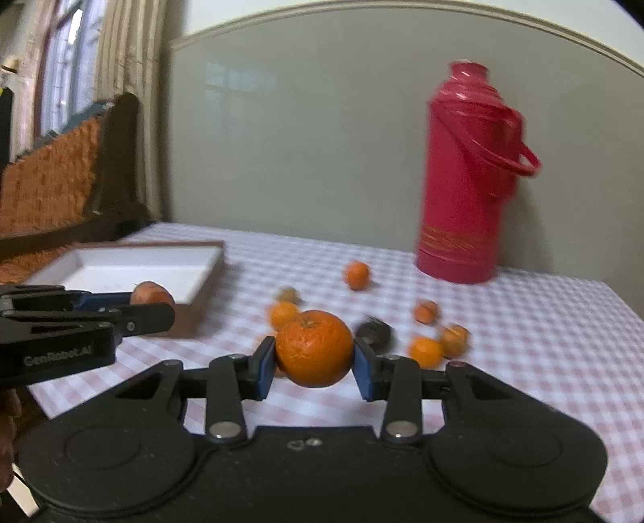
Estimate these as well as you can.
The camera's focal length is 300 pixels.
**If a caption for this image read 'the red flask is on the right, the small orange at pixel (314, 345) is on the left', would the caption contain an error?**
No.

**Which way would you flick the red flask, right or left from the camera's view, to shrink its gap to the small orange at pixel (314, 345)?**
Left.

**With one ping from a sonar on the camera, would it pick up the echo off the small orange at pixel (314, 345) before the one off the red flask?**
Yes.

